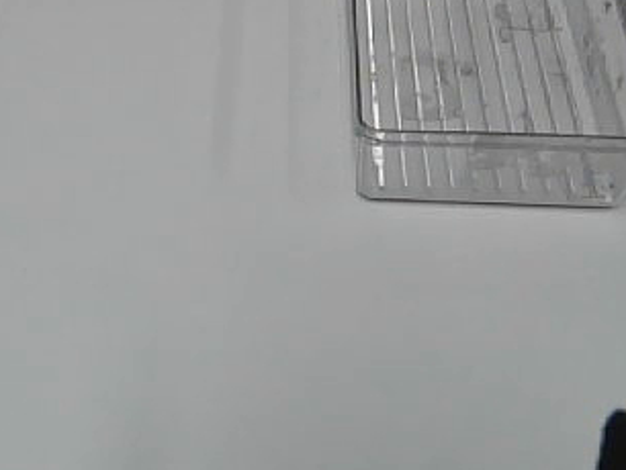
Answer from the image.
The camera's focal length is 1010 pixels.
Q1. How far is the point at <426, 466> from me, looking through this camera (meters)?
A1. Around 0.397 meters

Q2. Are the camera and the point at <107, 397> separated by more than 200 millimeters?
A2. Yes

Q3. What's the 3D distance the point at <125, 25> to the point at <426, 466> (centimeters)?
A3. Around 29.5 centimeters

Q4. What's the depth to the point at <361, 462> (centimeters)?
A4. Around 39.5 centimeters

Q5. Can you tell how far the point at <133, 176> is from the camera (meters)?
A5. Around 0.480 meters

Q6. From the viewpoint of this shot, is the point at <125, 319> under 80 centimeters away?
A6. Yes

